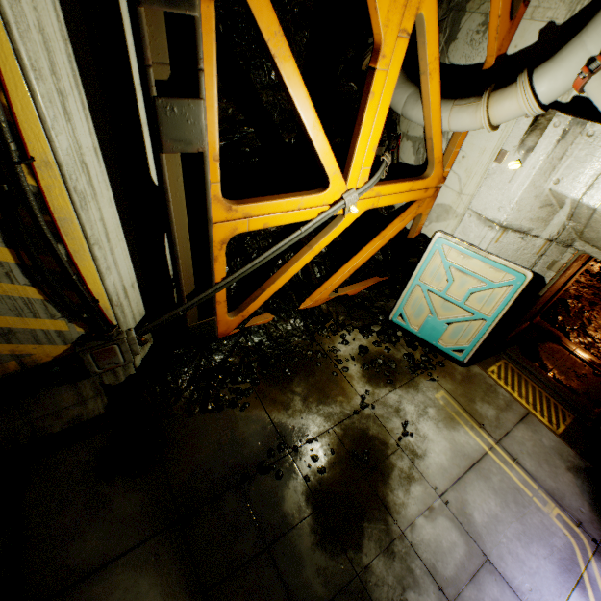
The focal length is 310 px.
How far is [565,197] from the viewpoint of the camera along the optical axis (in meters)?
4.30

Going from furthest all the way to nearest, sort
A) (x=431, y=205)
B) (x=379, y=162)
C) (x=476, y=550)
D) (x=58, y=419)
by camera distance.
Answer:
(x=379, y=162) → (x=431, y=205) → (x=58, y=419) → (x=476, y=550)

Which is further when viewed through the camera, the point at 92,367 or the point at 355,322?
the point at 355,322

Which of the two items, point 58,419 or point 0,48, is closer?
point 0,48

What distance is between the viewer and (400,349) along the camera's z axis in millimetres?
6035

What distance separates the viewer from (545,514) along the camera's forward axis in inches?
167

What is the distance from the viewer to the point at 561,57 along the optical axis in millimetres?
3636

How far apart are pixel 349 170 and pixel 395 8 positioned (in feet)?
5.77

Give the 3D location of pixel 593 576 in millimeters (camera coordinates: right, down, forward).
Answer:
(3626, 3411, 3805)

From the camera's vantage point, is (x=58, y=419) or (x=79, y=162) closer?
(x=79, y=162)

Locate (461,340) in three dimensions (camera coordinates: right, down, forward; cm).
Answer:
(298, 75, 571)

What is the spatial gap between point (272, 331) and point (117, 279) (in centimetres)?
282

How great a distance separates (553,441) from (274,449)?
4.60 metres

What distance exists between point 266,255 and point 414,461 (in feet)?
12.2

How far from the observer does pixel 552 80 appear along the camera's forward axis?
12.3 feet

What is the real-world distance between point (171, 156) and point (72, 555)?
4318 mm

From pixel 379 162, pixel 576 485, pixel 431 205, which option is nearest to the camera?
pixel 576 485

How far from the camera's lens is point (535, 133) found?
432 cm

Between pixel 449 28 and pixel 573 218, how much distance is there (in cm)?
376

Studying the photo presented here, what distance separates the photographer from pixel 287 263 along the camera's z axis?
522cm

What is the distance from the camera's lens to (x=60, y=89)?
8.01 feet

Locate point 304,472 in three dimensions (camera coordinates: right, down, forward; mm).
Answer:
(52, 2331, 4179)

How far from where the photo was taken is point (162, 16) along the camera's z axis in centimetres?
248
